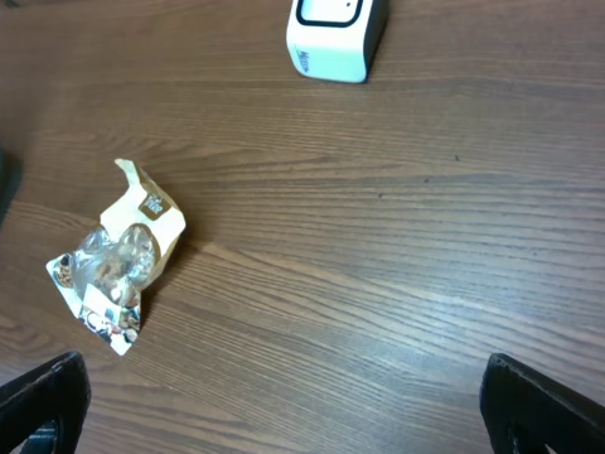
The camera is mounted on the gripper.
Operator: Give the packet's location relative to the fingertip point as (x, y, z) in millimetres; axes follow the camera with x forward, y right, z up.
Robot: (371, -205, -20)
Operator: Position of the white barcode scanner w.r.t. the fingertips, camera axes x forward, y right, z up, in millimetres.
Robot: (318, 53, 233)
